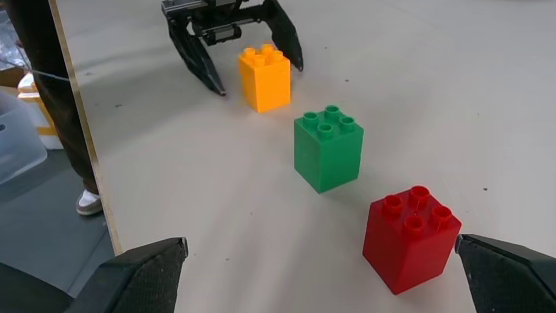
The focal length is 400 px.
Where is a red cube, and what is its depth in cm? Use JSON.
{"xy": [410, 237], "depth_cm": 17.1}
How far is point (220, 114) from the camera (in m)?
0.31
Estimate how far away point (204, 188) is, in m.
0.25
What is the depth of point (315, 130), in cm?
23.3
